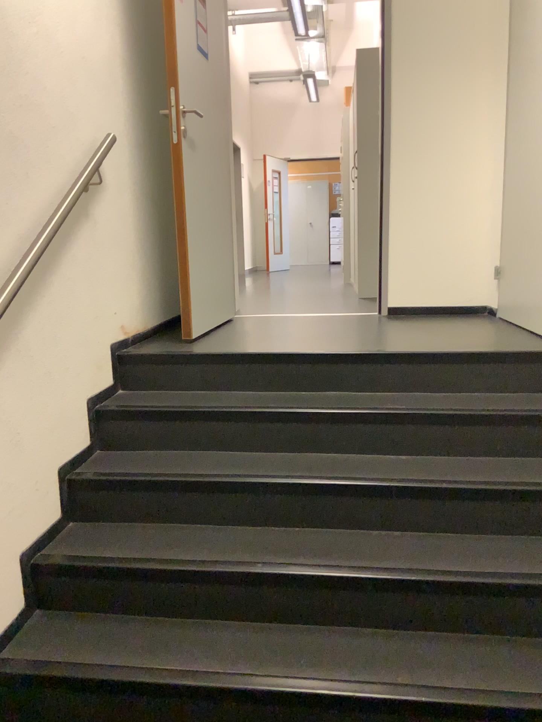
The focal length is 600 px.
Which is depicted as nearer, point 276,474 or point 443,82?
point 276,474

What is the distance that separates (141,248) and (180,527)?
148 cm

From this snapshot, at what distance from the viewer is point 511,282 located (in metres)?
3.15

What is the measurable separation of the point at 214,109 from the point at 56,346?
156 centimetres

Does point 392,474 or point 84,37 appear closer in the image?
point 392,474

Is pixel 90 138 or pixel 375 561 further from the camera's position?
pixel 90 138

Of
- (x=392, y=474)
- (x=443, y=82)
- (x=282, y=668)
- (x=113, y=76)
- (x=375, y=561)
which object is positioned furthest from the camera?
(x=443, y=82)

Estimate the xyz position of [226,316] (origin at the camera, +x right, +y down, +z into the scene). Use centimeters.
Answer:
(-23, -19, 313)

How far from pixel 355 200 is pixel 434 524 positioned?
356 centimetres

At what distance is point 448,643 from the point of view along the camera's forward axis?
65.7 inches

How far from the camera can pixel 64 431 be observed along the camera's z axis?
6.85 ft

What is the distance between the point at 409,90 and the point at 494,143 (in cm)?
56

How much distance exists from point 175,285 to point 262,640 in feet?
6.54

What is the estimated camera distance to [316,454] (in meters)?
2.17

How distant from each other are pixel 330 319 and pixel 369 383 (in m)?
1.01

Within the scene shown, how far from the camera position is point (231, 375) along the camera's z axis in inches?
97.7

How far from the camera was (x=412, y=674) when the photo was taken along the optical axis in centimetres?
154

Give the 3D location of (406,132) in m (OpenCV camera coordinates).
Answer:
(0.78, -1.26, 3.40)

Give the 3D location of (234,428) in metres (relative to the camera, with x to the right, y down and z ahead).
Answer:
(-0.14, 0.29, 2.29)

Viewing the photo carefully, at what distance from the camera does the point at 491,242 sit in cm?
340

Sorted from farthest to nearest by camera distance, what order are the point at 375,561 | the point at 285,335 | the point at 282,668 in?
the point at 285,335
the point at 375,561
the point at 282,668

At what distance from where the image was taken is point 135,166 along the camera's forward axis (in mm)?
2854

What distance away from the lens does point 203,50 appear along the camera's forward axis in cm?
289
